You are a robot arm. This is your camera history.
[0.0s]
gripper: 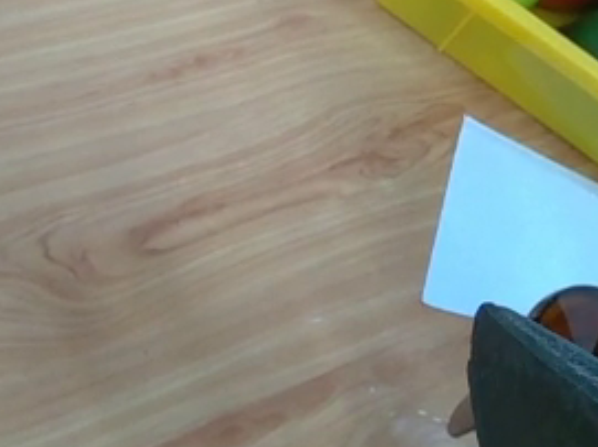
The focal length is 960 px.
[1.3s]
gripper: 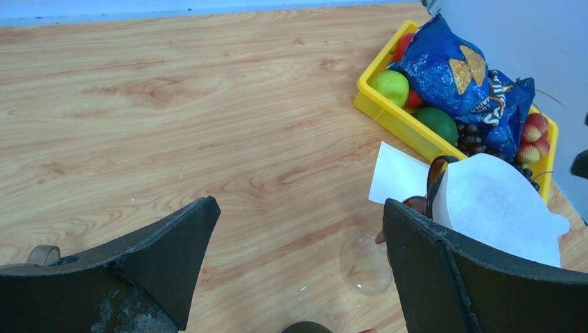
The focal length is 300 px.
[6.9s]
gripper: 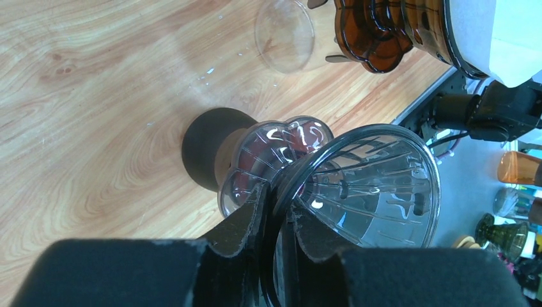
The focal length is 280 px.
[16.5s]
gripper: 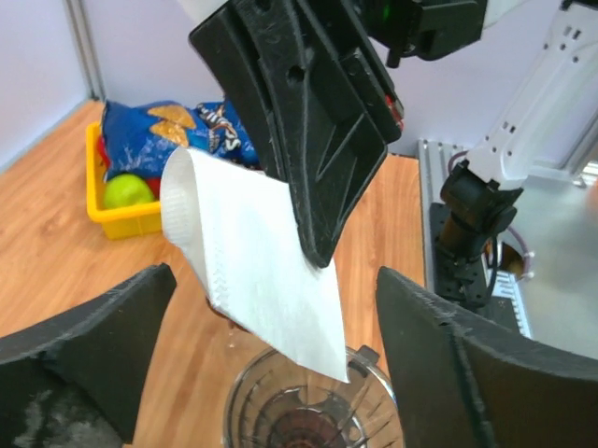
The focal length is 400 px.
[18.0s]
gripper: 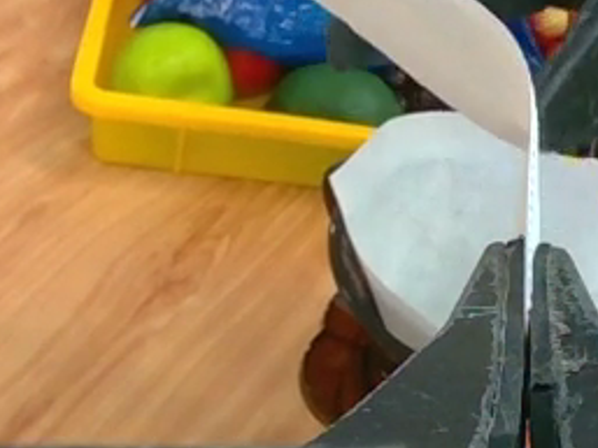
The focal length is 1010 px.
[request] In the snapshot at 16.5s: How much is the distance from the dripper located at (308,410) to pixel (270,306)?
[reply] 6.8 inches
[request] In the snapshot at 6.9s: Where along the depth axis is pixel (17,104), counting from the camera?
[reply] 8.2 inches
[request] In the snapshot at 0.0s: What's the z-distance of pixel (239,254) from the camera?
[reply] 17.7 inches
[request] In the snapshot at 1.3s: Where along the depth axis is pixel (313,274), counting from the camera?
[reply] 15.6 inches
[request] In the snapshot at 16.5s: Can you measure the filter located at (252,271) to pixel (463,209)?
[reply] 18.3 inches
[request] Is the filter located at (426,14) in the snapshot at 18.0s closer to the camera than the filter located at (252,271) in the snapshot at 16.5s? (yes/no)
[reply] No
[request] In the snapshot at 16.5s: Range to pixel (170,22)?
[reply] 30.6 inches
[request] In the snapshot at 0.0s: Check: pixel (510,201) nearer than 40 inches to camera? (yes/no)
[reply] Yes
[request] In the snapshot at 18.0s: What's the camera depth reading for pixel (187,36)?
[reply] 24.6 inches
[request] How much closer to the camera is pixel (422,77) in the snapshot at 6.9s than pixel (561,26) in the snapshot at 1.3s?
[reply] 4.5 inches
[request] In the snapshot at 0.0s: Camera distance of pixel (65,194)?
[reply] 16.9 inches
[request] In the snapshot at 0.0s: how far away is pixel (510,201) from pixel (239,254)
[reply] 6.3 inches
